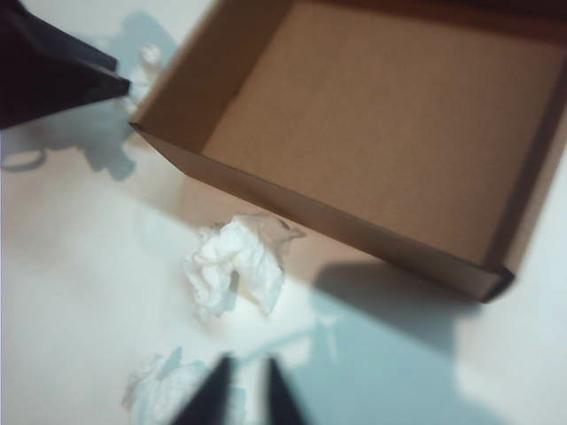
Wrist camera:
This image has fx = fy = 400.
- Tell me the along-axis distance from the gripper's tips to the box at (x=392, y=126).
- 17.8 cm.
- pointing line of jaws within 4 cm of the box
- Nope.
